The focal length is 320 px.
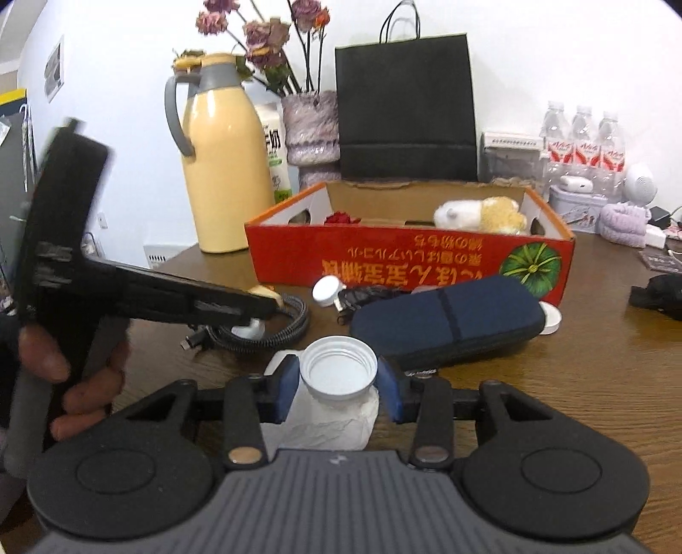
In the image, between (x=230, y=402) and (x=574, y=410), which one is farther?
(x=574, y=410)

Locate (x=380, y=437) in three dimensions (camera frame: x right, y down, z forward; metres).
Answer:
(0.022, 0.086, 0.166)

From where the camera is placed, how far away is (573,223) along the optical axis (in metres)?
0.41

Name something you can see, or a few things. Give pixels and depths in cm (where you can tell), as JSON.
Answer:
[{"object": "plain white wall", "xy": [555, 50]}, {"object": "brown wood-grain table", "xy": [597, 324], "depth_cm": 21.7}, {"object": "small grey rectangular notice", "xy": [54, 70]}]

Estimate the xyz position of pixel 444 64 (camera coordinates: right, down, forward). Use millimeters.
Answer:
(168, -359, 403)

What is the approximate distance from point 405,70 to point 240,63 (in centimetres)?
31.9

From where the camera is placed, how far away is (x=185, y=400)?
0.244 ft

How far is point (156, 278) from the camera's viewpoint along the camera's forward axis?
13.8 cm

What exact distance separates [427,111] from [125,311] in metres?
0.51

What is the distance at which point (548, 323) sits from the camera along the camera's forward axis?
0.22 meters

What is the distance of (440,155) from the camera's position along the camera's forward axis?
1.592 feet

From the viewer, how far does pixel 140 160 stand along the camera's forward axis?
927mm

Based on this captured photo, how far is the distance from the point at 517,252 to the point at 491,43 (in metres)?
0.49

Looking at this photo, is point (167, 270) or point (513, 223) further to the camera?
point (167, 270)

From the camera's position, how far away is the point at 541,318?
182mm

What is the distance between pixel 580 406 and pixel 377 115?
20.44 inches

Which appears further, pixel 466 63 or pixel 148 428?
pixel 466 63

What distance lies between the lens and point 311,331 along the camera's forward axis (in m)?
0.26
